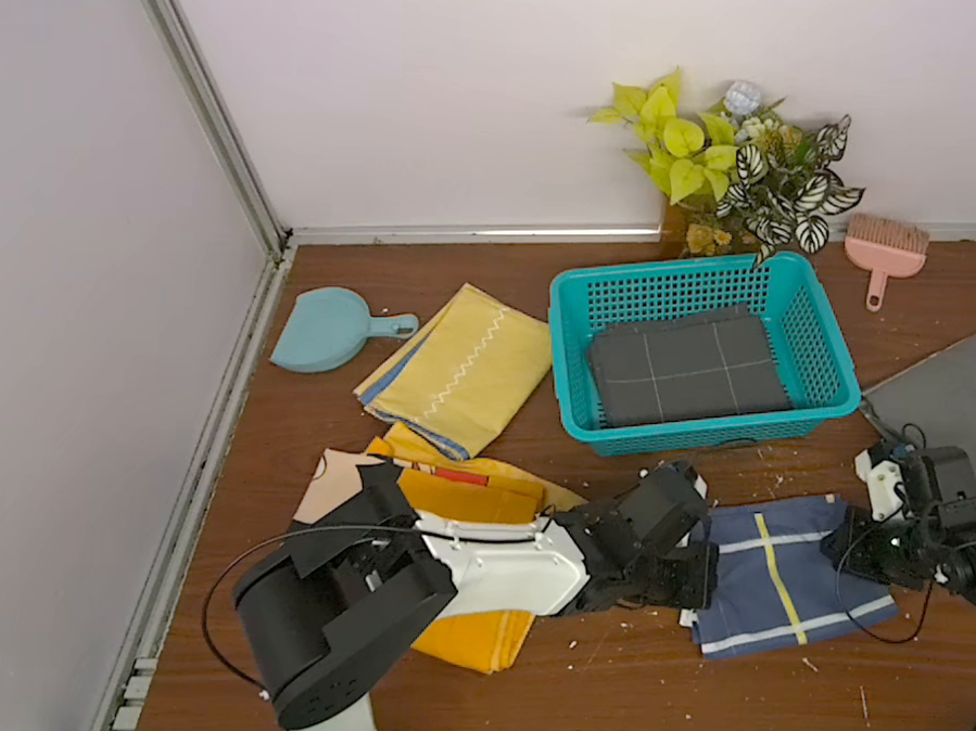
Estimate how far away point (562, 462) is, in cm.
98.4
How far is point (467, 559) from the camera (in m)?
0.525
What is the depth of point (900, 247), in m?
1.214
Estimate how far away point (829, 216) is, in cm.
96.6
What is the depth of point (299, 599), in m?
0.480
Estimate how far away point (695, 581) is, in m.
0.778
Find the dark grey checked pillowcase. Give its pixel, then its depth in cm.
(715, 361), 106.7 cm
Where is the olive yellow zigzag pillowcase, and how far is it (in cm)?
(454, 381), 105.0 cm
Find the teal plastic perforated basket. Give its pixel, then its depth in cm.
(742, 347), 107.5 cm
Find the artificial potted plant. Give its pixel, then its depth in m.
(720, 202), 0.932 m
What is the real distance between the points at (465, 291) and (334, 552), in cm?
68.9
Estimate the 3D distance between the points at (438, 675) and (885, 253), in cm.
85.9
